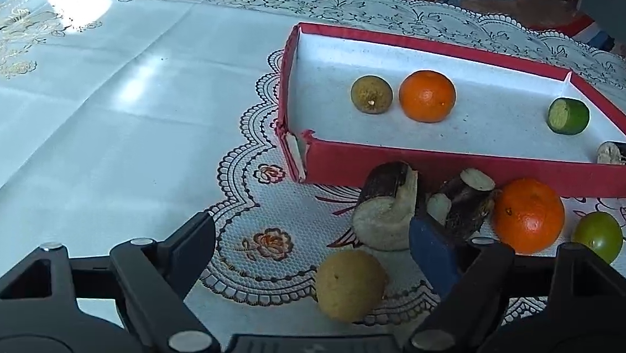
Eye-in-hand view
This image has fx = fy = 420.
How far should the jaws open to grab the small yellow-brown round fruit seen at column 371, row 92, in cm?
Approximately 3.1 centimeters
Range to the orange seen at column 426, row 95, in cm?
Approximately 29.5 centimeters
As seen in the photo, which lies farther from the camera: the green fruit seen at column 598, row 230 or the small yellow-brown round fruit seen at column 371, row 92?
The small yellow-brown round fruit
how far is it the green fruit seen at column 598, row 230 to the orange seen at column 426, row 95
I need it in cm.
Approximately 15.6 centimeters
